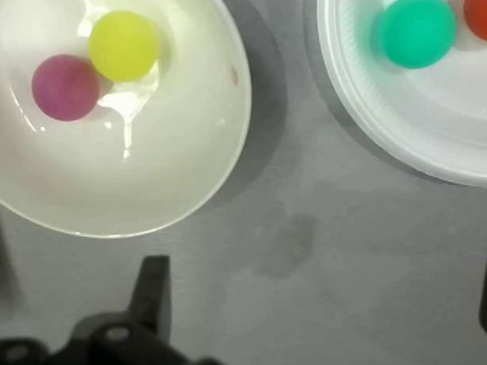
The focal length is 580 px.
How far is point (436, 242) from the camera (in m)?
0.41
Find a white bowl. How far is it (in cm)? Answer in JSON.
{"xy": [102, 176], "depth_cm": 37.6}
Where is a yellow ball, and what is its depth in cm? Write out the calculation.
Location: (123, 35)
Edge pixels: (123, 11), (123, 81)
Size in the image = 81 - 11 = 70 px
Physical size ~ 3.8 cm
Depth = focal length * physical size / size in the image = 580 * 3.8 / 70 = 31.5 cm
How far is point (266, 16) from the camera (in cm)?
34.8
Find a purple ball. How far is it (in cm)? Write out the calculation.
Location: (67, 85)
Edge pixels: (32, 88), (99, 88)
Size in the image = 99 - 32 = 67 px
Physical size ~ 4.0 cm
Depth = focal length * physical size / size in the image = 580 * 4.0 / 67 = 34.6 cm
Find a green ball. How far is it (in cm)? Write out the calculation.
Location: (415, 26)
Edge pixels: (371, 31), (456, 31)
Size in the image = 456 - 371 = 85 px
Physical size ~ 4.6 cm
Depth = focal length * physical size / size in the image = 580 * 4.6 / 85 = 31.4 cm
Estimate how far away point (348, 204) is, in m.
0.40
